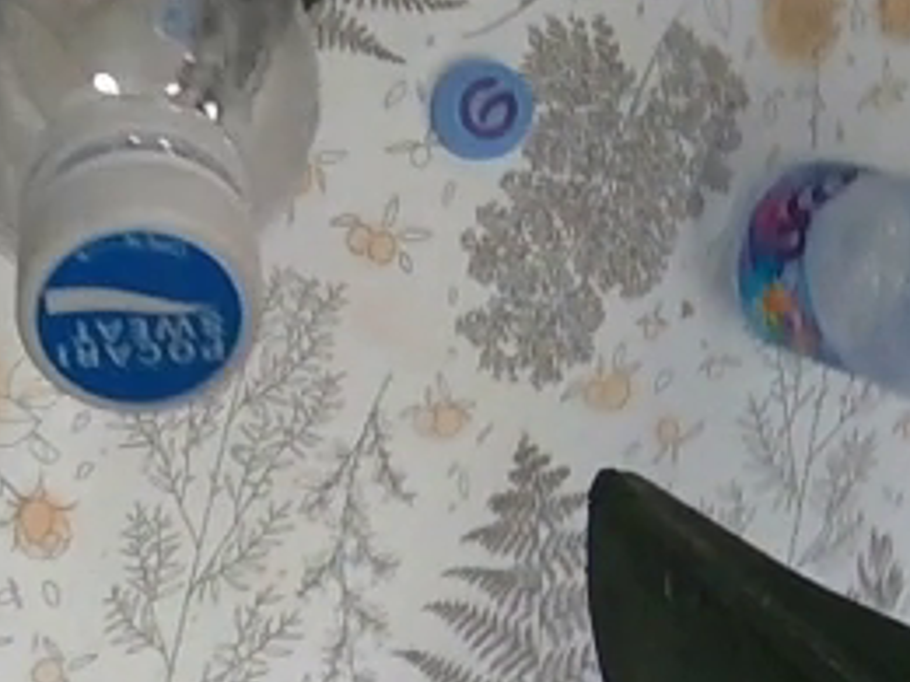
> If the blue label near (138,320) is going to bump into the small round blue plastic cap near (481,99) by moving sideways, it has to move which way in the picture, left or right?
right
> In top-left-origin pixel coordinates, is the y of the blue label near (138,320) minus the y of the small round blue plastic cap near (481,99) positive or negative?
positive
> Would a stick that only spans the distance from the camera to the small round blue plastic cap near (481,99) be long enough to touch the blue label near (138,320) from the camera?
yes
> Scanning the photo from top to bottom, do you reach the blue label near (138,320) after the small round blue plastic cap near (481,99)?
yes
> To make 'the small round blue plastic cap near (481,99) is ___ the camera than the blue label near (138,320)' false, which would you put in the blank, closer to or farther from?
closer to
